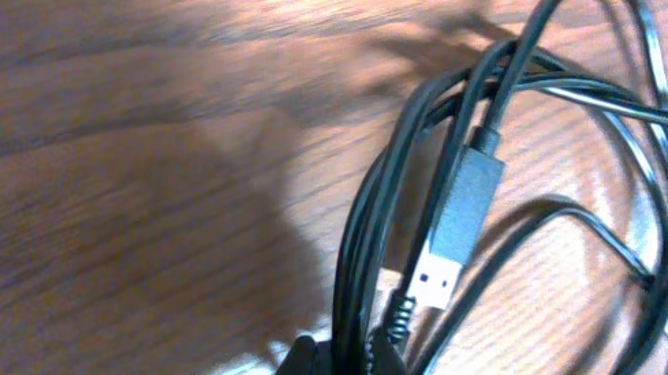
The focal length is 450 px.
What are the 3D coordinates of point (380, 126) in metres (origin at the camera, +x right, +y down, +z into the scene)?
(0.012, -0.015, 0.113)

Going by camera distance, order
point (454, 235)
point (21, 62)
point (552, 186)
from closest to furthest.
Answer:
point (21, 62) → point (454, 235) → point (552, 186)

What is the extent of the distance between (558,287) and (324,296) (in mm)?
84

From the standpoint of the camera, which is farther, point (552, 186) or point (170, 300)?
point (552, 186)

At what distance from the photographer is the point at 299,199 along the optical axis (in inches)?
4.12

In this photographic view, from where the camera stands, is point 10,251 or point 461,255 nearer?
point 10,251

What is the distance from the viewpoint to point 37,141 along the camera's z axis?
8.3 cm

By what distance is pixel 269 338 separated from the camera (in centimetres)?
10.3

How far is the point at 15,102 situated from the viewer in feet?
0.267

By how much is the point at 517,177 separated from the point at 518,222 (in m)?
0.014

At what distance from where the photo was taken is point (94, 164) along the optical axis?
87 millimetres

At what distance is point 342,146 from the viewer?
0.109m

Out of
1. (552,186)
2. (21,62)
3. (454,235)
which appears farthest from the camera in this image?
(552,186)

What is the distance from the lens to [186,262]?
0.094 metres

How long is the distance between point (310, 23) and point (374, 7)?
18 mm

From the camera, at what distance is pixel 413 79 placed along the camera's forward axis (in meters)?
0.116

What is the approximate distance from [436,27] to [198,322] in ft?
0.309

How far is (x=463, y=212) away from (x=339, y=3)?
5.9cm

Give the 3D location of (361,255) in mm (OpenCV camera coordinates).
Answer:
(6, 15, 97)

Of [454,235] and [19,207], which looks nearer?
[19,207]

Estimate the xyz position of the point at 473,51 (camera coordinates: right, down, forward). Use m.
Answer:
(0.039, -0.038, 0.124)

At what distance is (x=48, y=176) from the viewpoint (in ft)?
0.275

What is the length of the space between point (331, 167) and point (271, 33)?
0.033m
